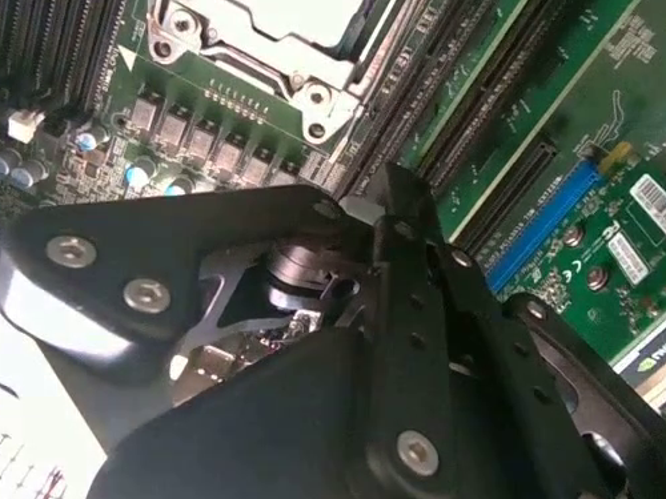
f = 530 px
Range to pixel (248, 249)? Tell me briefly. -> Pixel (248, 249) appears at a camera distance of 3.9 in.
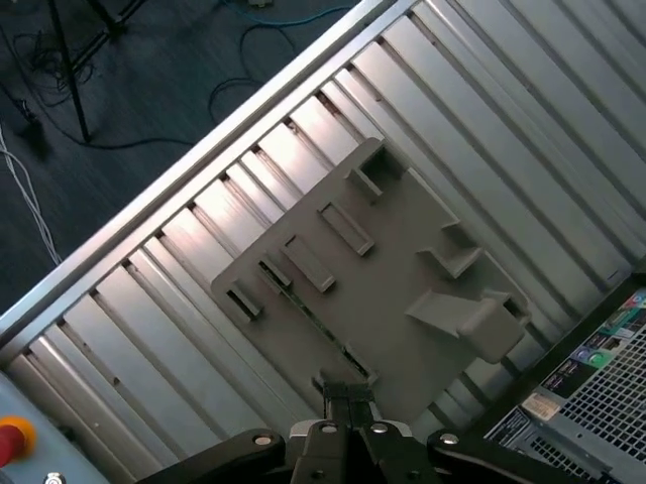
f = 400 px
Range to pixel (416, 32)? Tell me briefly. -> Pixel (416, 32) appears at a camera distance of 15.1 in.
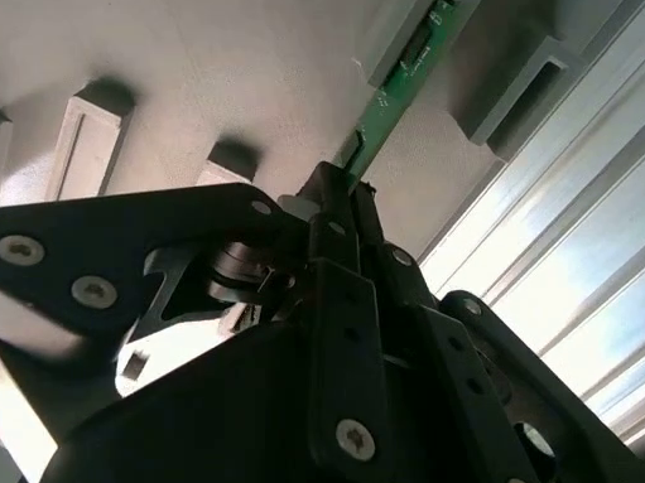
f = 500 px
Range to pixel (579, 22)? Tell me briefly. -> Pixel (579, 22) appears at a camera distance of 6.1 in.
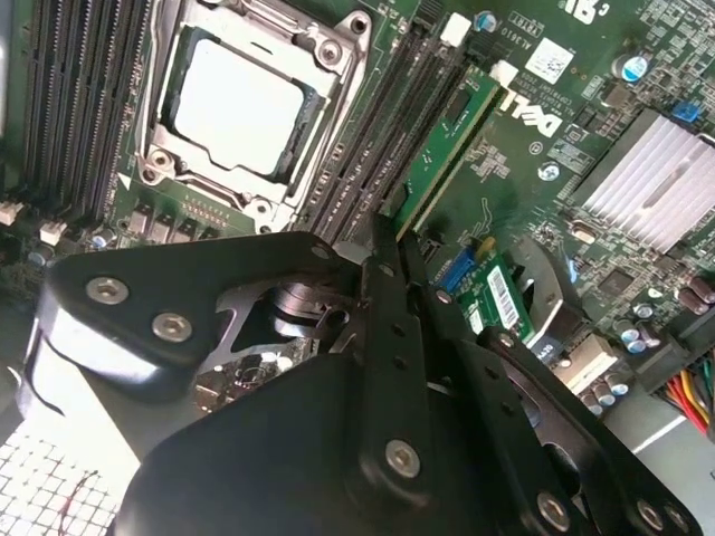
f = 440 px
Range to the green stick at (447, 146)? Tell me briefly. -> The green stick at (447, 146) appears at a camera distance of 6.0 in.
